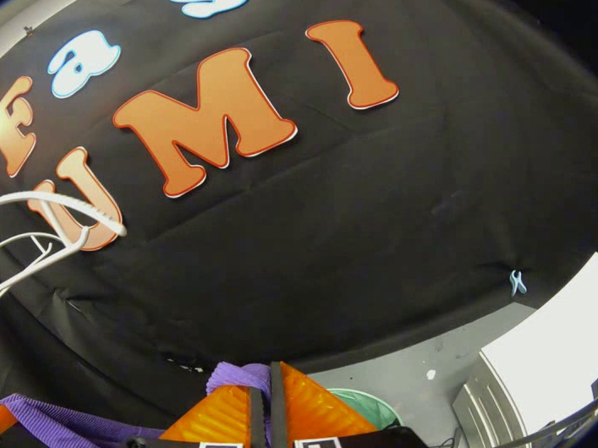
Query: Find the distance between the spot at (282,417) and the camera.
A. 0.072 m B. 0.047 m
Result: A
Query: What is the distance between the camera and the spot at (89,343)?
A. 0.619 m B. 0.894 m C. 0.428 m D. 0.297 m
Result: A
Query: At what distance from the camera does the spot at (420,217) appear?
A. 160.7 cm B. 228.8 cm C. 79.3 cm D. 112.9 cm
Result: C
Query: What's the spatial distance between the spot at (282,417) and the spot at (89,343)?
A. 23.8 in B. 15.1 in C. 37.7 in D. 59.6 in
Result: C
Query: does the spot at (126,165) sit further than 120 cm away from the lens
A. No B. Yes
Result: A
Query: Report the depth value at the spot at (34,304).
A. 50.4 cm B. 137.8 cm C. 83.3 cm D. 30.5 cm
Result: A
